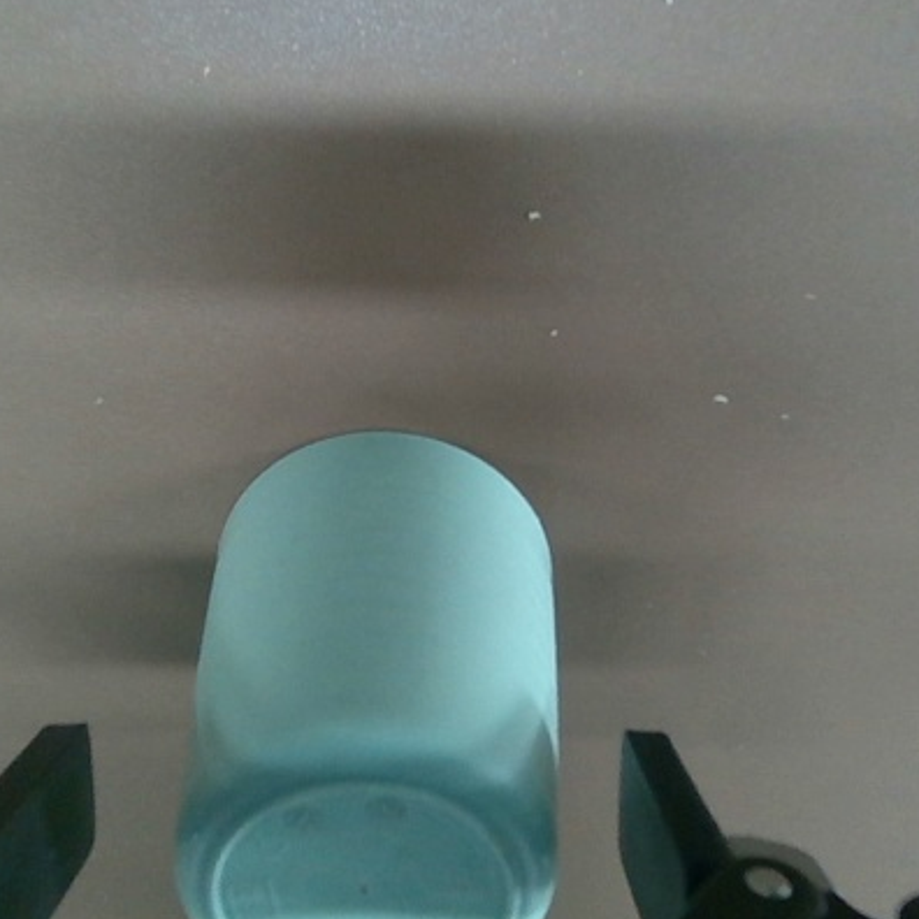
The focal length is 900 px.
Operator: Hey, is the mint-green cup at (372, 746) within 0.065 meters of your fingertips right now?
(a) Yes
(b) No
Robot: a
